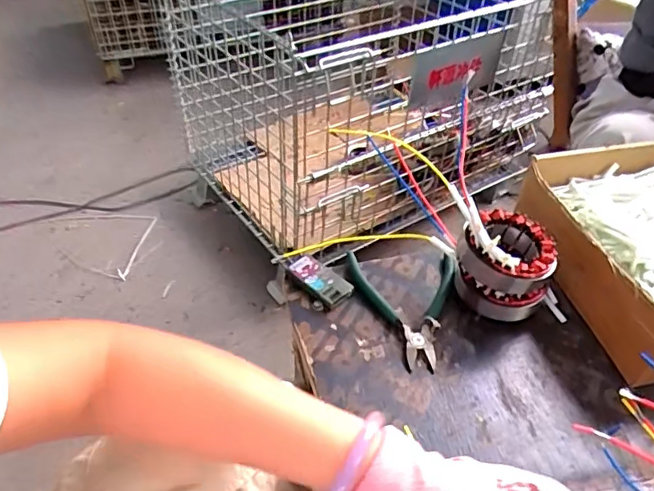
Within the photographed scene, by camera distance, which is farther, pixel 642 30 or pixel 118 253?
pixel 118 253

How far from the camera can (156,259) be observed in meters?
1.403

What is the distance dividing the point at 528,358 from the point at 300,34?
1.652 m

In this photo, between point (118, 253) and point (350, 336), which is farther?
point (118, 253)

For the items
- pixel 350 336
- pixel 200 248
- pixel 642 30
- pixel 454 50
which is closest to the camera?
pixel 350 336

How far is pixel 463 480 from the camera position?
0.305 meters

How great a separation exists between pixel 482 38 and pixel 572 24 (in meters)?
0.200

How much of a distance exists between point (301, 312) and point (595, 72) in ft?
2.912

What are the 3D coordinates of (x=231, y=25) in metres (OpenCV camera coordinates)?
(-0.238, -0.548, 1.320)

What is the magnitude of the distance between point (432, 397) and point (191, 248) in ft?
3.456

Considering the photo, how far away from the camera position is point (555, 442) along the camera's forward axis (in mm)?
438

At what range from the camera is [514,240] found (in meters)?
0.522

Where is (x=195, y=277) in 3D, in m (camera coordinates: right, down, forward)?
(-0.339, 0.081, 1.361)

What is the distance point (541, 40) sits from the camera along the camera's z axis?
46.13 inches

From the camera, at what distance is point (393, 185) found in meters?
1.239

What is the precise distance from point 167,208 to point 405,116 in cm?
75.7

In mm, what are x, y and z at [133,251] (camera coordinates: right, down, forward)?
(-525, 16, 1438)

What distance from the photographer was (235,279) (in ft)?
4.379

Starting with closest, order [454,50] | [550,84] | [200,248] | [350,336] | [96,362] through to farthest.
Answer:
[96,362], [350,336], [454,50], [550,84], [200,248]

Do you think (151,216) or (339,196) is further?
(151,216)

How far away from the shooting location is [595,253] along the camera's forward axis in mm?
480

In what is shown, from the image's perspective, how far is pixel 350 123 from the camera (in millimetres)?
1025

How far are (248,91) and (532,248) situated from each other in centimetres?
115.6
